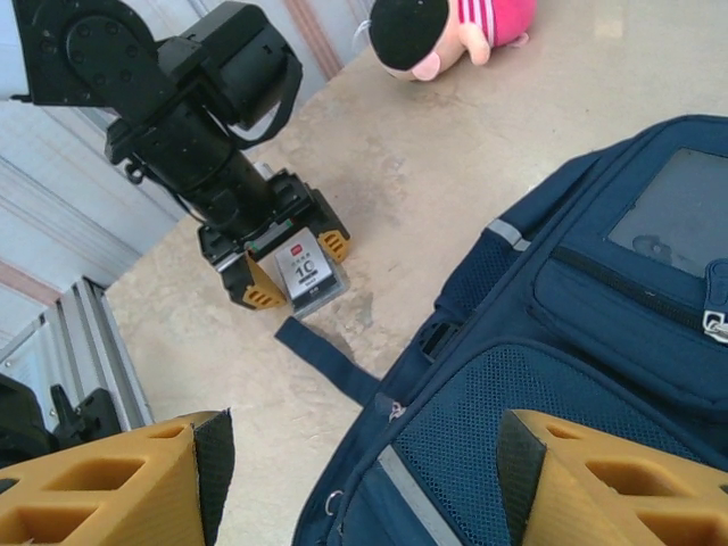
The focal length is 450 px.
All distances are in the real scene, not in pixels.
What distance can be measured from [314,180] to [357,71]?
19.9 centimetres

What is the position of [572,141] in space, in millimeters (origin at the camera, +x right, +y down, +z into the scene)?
(185, -116, 395)

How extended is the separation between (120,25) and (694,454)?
0.33 m

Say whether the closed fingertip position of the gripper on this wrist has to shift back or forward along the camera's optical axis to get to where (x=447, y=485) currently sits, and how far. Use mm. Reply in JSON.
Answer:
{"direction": "forward", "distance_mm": 125}

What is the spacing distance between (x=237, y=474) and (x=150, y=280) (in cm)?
30.1

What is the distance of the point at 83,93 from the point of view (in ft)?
0.73

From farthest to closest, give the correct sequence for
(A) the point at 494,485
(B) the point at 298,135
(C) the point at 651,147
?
1. (B) the point at 298,135
2. (C) the point at 651,147
3. (A) the point at 494,485

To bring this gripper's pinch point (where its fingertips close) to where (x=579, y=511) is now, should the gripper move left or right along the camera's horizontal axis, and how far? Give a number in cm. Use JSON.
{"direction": "right", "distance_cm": 2.8}

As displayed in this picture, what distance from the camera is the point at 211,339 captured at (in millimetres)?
456

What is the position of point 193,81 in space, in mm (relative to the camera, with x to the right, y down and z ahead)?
(-101, -112, 259)

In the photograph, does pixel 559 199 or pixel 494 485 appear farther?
pixel 559 199

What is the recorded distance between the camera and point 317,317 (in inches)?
16.17

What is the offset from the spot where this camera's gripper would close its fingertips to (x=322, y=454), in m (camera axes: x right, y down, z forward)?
(-0.034, 0.104, 0.246)

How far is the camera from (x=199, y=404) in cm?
41.7

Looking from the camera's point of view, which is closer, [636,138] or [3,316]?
[636,138]

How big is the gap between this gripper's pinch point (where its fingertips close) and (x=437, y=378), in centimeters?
16.5

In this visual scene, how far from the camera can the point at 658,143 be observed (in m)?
0.27

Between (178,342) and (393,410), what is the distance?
30.1 cm

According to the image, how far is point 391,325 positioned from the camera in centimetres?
37.4

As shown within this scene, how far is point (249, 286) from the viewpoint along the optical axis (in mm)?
339

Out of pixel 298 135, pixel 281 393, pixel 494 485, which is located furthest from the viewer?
pixel 298 135

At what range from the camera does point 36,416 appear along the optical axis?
13.61 inches

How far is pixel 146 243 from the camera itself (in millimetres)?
658

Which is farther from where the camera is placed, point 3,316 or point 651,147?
point 3,316

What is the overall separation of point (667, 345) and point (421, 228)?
0.24 m

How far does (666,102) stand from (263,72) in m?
0.34

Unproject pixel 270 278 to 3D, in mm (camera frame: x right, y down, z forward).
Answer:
(-80, 5, 372)
